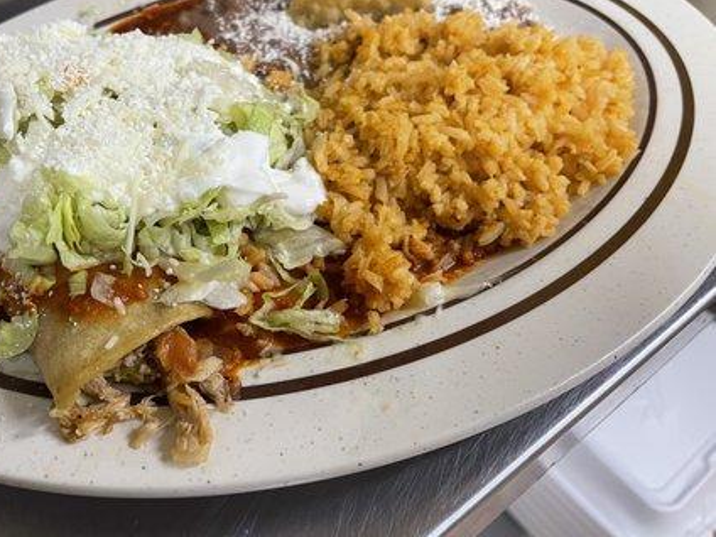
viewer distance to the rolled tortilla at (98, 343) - 33.5 cm
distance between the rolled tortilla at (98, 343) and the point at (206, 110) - 8.7 cm
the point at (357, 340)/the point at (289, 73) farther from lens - the point at (289, 73)
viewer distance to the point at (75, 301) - 34.4 cm
